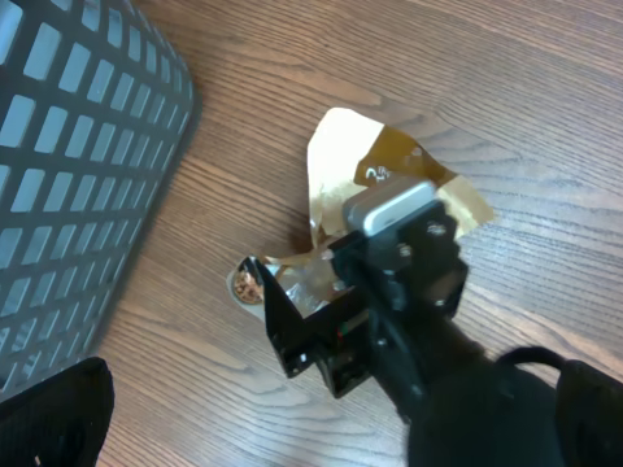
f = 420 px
The z-distance from the camera to the spot at pixel (210, 209) is 41.7 cm.
The direct distance between the spot at pixel (547, 323) and the spot at pixel (598, 152) works out to 15.3 cm.
The photo places the spot at pixel (116, 311) at a depth of 44.2 cm.
The spot at pixel (547, 323) is at a depth of 35.7 cm.
